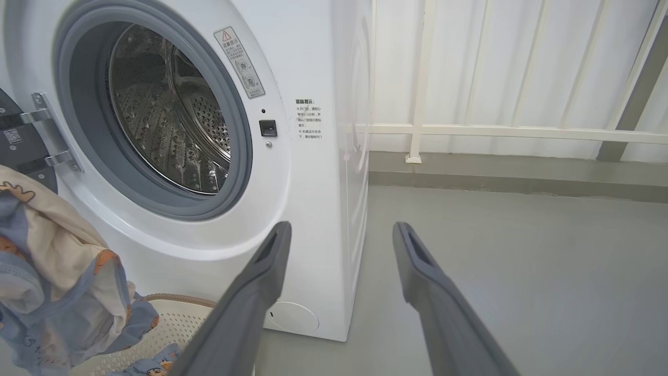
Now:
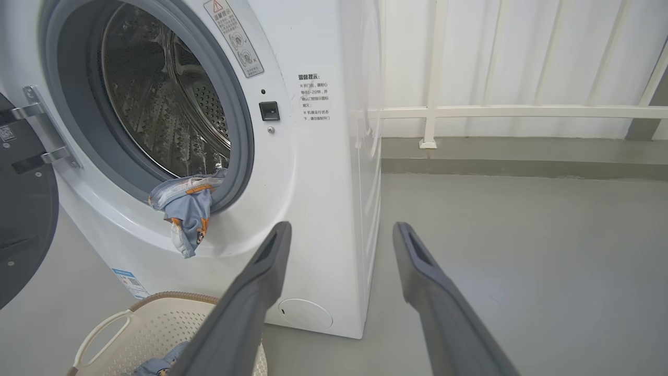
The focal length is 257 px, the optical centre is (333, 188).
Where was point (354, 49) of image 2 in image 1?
[345, 78]
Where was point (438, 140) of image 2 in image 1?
[423, 155]
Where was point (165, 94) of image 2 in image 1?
[163, 103]
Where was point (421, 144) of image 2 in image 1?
[407, 159]
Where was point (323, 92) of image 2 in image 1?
[317, 114]
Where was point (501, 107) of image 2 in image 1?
[482, 126]
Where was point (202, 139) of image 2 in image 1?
[197, 147]
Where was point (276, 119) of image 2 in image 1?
[274, 135]
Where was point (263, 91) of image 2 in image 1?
[263, 110]
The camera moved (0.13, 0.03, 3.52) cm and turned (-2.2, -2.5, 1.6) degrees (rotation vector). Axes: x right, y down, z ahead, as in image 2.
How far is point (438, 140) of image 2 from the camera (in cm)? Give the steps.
In image 1: (423, 155)
Lens distortion: small
Corrected for the turn = (423, 155) rotated by (2.2, 2.5, -1.6) degrees = (435, 142)
Disparity in x = 435 - 438 = -3 px, too small to triangulate
Depth by eye ≈ 112.5 cm
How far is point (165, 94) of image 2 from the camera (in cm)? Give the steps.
In image 1: (163, 103)
Lens distortion: small
Corrected for the turn = (163, 103) rotated by (2.2, 2.5, -1.6) degrees = (174, 99)
Disparity in x = 174 - 165 = 9 px, too small to triangulate
Depth by eye ≈ 61.0 cm
